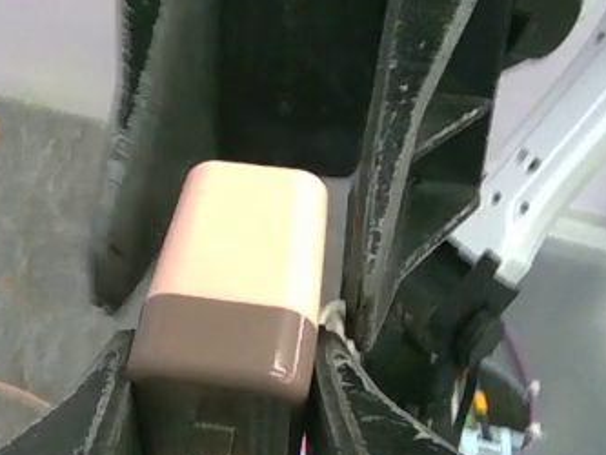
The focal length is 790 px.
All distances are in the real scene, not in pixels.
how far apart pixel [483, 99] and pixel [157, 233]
80 mm

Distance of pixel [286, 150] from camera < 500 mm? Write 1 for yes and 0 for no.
1

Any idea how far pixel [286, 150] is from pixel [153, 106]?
61 mm

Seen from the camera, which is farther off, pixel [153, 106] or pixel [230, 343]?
Pixel [153, 106]

